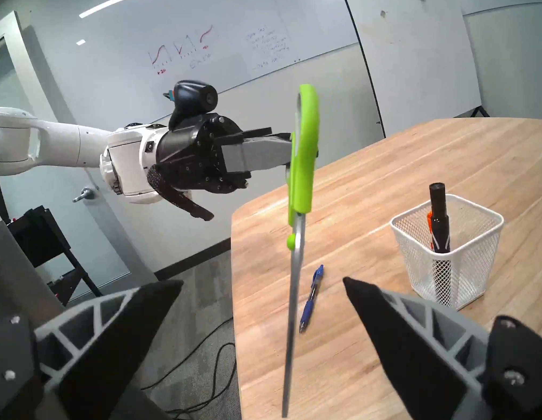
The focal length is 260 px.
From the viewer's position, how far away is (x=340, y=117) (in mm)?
2188

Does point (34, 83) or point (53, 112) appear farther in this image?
point (53, 112)

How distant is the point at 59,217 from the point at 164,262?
0.892 meters

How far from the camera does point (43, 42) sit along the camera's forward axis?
1448 millimetres

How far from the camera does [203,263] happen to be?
2236 mm

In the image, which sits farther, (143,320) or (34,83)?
(34,83)

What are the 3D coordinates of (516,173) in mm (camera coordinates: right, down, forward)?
(519, -79, 475)

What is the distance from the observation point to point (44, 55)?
1.481 metres

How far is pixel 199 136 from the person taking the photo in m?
0.235

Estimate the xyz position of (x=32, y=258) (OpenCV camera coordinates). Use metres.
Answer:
(-1.379, 0.276, 1.274)

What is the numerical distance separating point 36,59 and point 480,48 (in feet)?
12.269

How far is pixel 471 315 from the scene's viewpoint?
0.275 metres

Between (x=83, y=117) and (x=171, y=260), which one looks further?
(x=171, y=260)

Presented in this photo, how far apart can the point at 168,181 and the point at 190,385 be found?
130.4 centimetres

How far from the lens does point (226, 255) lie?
2235 mm

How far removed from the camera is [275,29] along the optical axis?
6.113ft

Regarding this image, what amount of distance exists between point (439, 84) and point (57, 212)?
10.789ft
